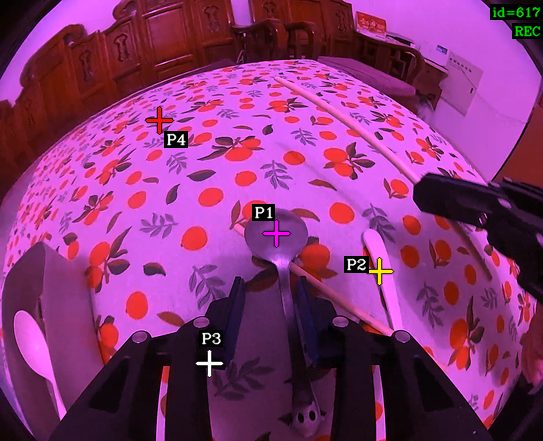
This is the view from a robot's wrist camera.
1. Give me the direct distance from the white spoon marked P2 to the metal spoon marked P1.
About 7.7 centimetres.
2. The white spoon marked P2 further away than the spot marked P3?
yes
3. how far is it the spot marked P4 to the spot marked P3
About 33.2 centimetres, straight-line.
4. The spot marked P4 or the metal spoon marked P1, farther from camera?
That would be the spot marked P4.
